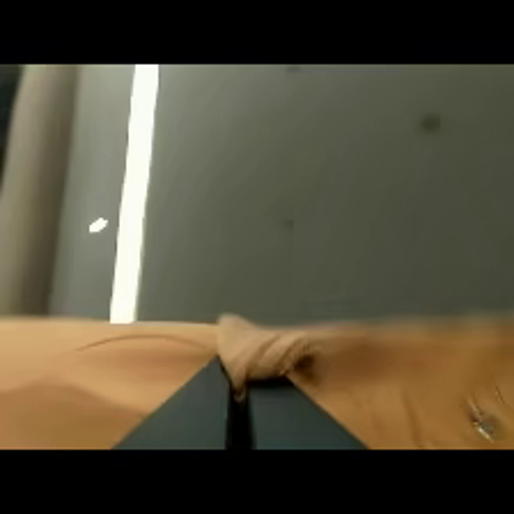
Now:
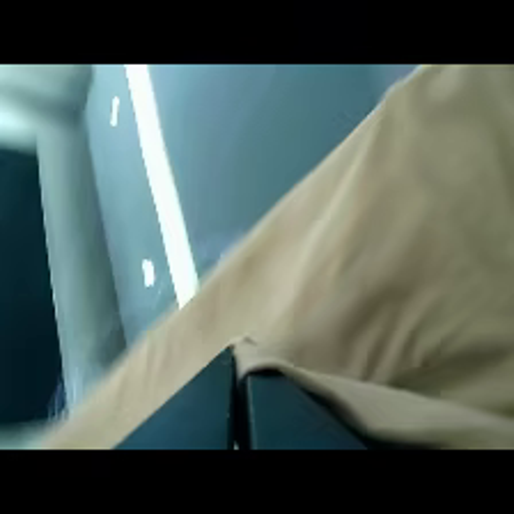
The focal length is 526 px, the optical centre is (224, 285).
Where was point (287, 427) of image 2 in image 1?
on the gripper
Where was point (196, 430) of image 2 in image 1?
on the gripper
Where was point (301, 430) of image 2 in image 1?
on the gripper
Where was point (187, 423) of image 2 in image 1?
on the gripper
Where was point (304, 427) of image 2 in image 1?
on the gripper
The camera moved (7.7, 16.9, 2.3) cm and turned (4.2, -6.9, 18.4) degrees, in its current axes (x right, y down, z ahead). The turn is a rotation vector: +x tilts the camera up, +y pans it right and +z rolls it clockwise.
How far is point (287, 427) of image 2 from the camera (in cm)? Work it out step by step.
Same point in image 1: it moves with the camera, so can't triangulate
Depth by eye ≈ 11.1 cm
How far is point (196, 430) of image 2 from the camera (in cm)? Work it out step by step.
Same point in image 1: it moves with the camera, so can't triangulate
Depth by eye ≈ 10.8 cm
